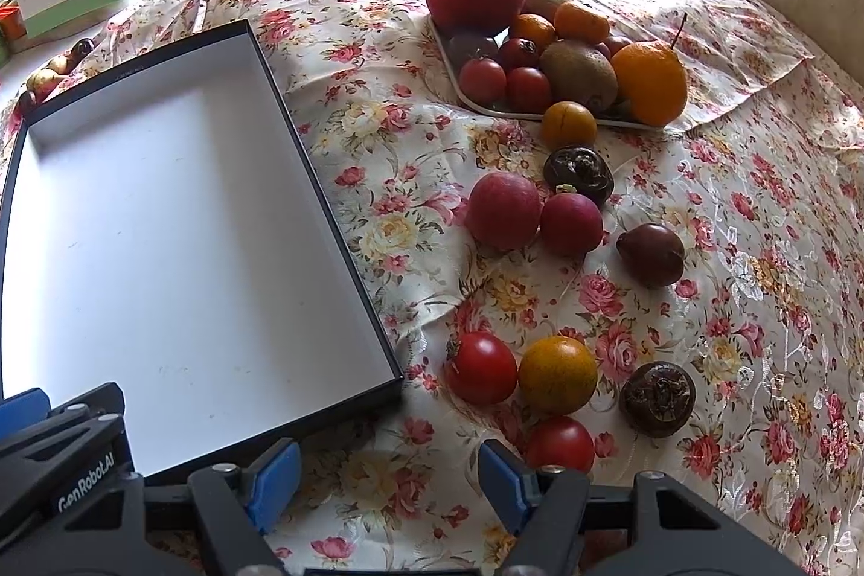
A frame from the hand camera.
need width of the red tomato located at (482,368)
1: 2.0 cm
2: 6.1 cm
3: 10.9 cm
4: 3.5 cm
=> 4: 3.5 cm
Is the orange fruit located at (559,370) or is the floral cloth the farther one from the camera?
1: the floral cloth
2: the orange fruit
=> 1: the floral cloth
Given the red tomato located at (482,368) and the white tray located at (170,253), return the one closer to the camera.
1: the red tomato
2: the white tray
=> 1: the red tomato
